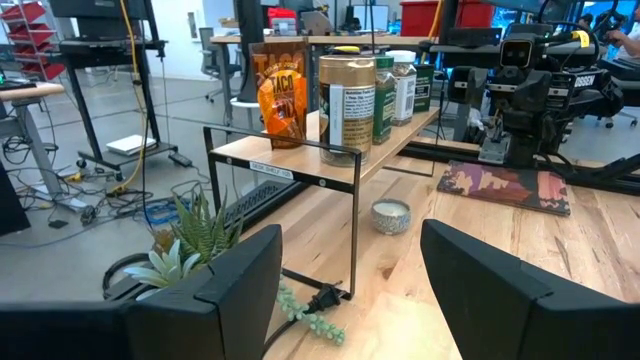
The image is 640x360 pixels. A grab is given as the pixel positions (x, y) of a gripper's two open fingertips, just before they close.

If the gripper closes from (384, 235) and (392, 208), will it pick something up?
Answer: Yes

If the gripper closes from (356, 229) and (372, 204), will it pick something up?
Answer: No

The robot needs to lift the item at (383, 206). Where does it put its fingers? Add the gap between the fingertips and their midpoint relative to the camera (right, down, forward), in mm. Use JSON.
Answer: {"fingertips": [[364, 218], [416, 224]], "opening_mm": 81, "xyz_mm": [105, 60, 509]}

